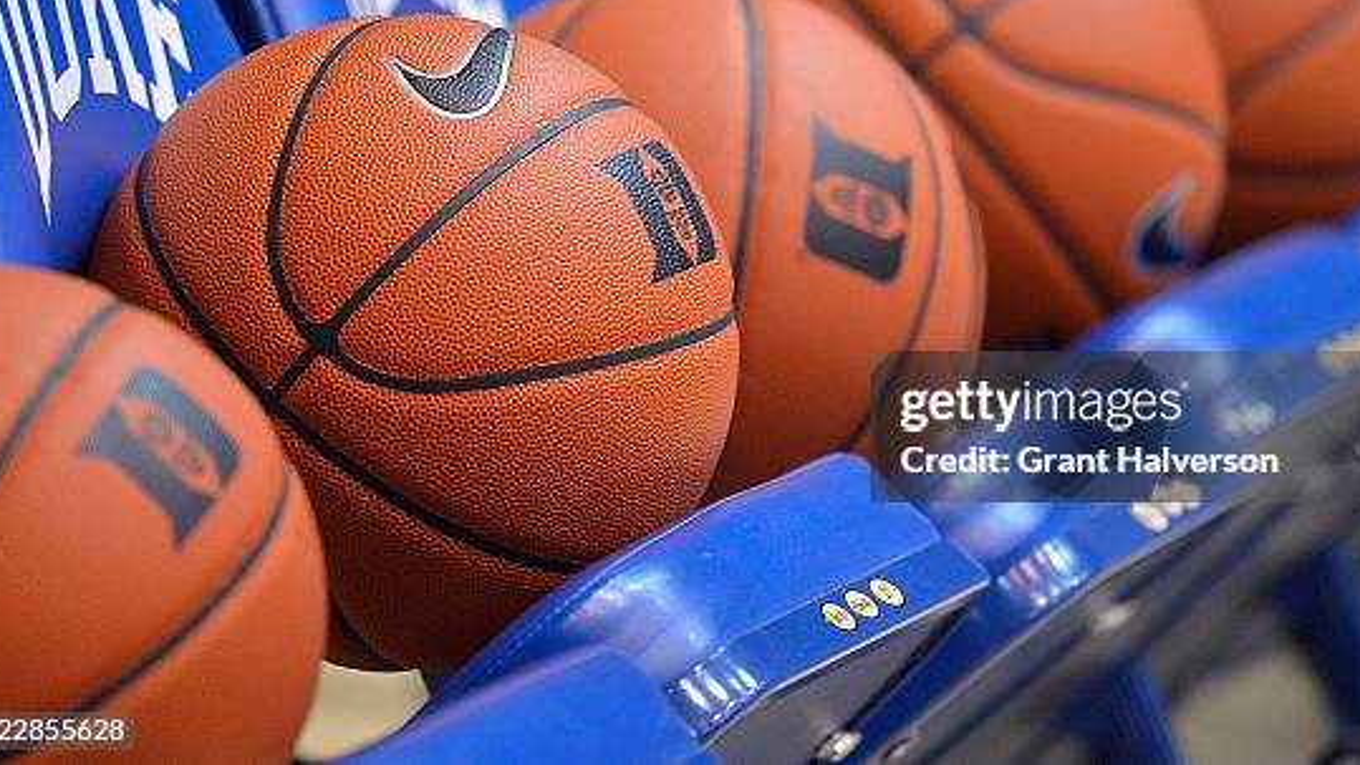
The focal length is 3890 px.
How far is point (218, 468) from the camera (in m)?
1.257
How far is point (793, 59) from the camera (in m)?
1.644
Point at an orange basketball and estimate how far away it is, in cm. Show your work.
Pixel: (442, 309)
Opposite edges: (261, 51), (609, 551)
Apparent size = √((609 - 261)² + (551 - 51)²) = 609 px
Actual size ≈ 22.6 cm
Depth = focal length × actual size / apparent size = 3890 × 22.6 / 609 = 144.4 cm
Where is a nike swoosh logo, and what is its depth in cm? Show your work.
Pixel: (465, 77)
Opposite edges: (415, 94), (510, 59)
Apparent size = √((510 - 415)² + (94 - 59)²) = 101 px
Actual size ≈ 3.8 cm
Depth = focal length × actual size / apparent size = 3890 × 3.8 / 101 = 146.4 cm
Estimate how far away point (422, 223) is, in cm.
142.2
